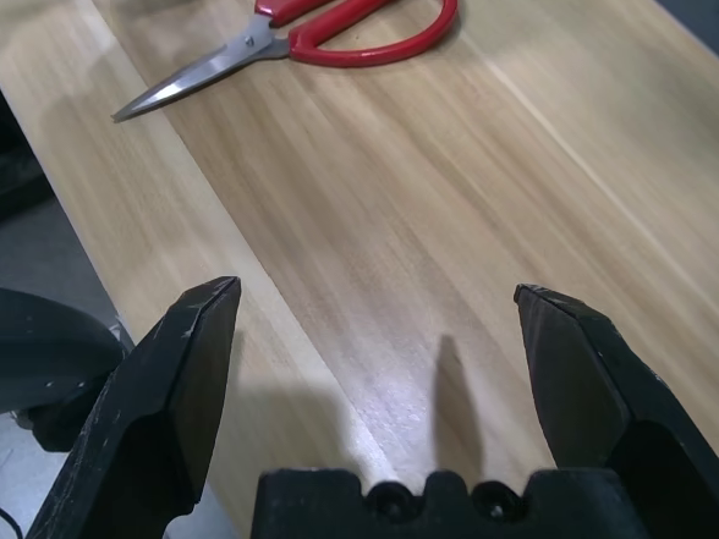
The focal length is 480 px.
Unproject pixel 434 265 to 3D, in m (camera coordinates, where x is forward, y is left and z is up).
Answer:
(0.184, -0.028, 0.002)

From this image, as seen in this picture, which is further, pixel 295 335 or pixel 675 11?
pixel 675 11

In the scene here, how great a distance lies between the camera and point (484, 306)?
0.18 m

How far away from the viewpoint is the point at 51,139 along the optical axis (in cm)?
19.6

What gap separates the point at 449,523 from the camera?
57 millimetres

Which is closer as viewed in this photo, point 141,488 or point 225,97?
point 141,488

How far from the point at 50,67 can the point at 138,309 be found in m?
0.12

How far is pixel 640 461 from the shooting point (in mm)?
81

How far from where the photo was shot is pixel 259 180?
19.4cm

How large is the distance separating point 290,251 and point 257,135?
55 millimetres

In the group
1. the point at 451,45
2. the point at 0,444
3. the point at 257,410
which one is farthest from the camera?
the point at 0,444

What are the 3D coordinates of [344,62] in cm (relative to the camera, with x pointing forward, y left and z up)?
(21.5, 0.7, 9.2)

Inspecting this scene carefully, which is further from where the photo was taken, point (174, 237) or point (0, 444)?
point (0, 444)

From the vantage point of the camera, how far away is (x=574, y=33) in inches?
9.00

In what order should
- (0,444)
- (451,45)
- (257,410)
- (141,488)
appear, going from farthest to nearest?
(0,444), (451,45), (257,410), (141,488)

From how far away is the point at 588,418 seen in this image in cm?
9.1

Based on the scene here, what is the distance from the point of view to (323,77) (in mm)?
215

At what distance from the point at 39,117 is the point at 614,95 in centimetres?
24.8

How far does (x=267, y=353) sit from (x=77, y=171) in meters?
0.11

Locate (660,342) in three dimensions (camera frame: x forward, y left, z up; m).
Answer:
(0.176, -0.107, -0.026)

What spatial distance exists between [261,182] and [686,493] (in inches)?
6.47

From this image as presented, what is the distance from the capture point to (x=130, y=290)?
0.17 meters

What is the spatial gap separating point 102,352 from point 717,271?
0.39 meters
